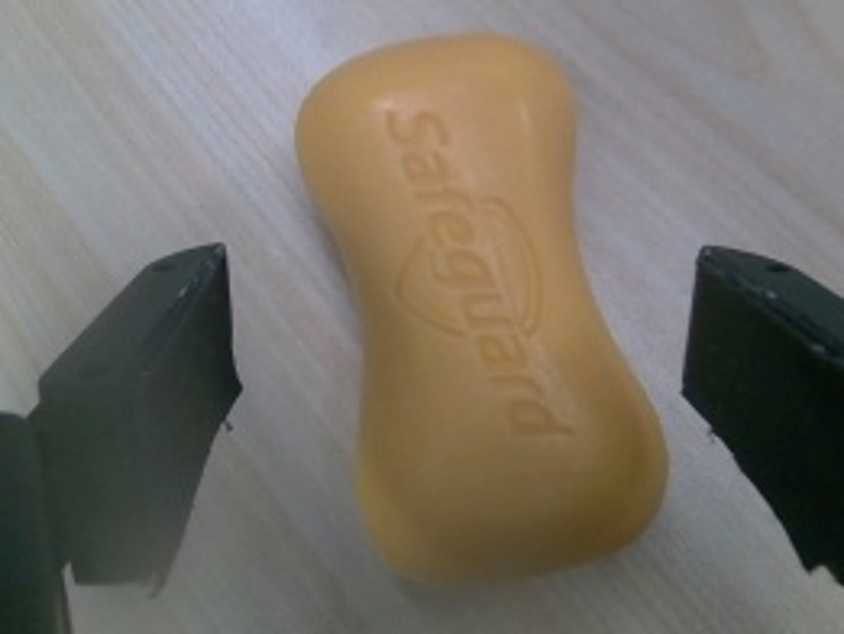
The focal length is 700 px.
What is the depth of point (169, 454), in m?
0.076
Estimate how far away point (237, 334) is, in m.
0.141
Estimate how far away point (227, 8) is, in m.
0.156
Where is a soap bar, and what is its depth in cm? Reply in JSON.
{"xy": [509, 464], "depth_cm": 10.5}
